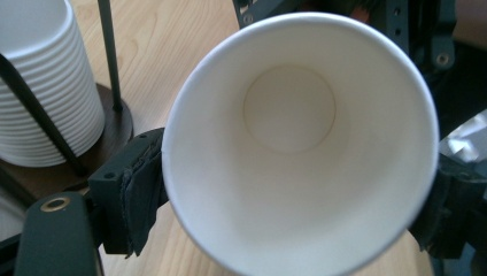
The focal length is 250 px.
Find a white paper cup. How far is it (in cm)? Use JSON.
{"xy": [300, 143], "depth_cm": 11.9}
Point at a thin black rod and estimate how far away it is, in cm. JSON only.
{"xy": [31, 101], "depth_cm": 11.5}
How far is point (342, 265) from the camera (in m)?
0.070
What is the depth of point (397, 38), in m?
0.111
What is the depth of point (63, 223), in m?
0.055
